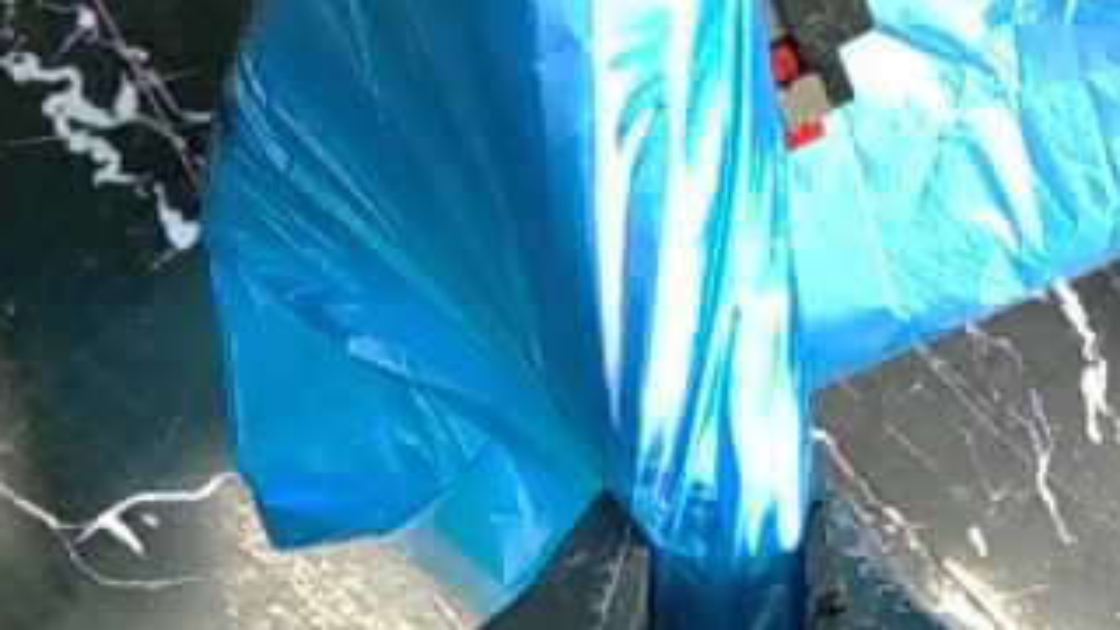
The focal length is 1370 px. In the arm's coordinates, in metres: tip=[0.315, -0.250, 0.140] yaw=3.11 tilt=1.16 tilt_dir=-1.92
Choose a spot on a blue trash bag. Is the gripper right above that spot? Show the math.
Blue trash bag: at (526, 264)
Going straight down, the gripper lands at: (328, 552)
Error right in the picture ~ -0.032 m, after correcting for the viewing angle (in raw pixels, the point is right of the landing spot)
Error up in the picture ~ 0.022 m
Picture right, in the arm's axes = (cos(yaw), sin(yaw)) = (cos(3.11), sin(3.11)) = (-1.000, 0.032)
Picture up, in the arm's axes = (-sin(yaw), cos(yaw)) = (-0.032, -1.000)
Move = error right * picture right + error up * picture up = -0.032 * (-1.000, 0.032) + 0.022 * (-0.032, -1.000) = (0.031, -0.023) m
New position = tip + move = (0.315, -0.250) + (0.031, -0.023) = (0.346, -0.273) m
Distance to move = sqrt(0.031**2 + (-0.023)**2) = 0.039 m
Lined up (within 0.02 m)? 0.039 >= 0.02, so no
